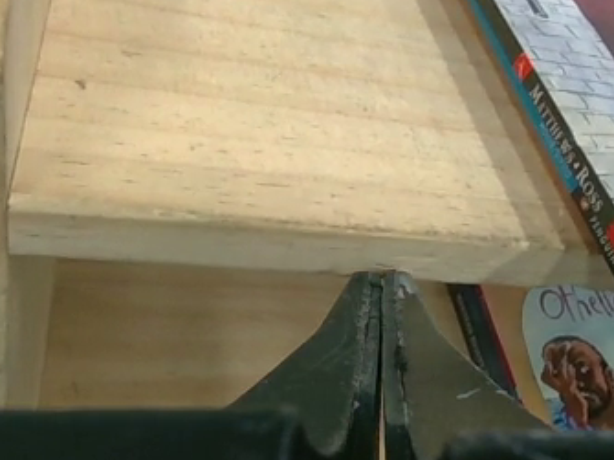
(1) How far is the surface at column 257, row 6 from where the picture was taken? No need to be exact.
Solution: 7 in
(2) I'd like the distance from the camera to the surface at column 367, row 360. No need to be exact.
Solution: 4 in
(3) How much more distant than the surface at column 99, row 233 is the surface at column 94, row 339? No need to be exact.
Solution: 9 in
(4) Need depth of the surface at column 48, row 230 from the camera. No need to be exact.
Solution: 5 in
(5) Can you tell how far the surface at column 506, row 35 is from the camera? No need to be exact.
Solution: 7 in
